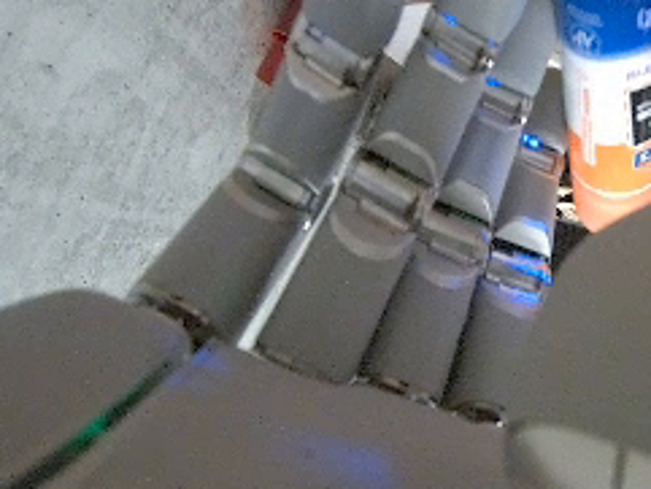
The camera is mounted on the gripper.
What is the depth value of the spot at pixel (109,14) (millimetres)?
596

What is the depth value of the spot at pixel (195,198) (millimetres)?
911

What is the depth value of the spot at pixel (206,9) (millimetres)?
728

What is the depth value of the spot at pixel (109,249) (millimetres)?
772

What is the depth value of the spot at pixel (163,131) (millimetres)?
764

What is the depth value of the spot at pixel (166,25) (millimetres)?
677

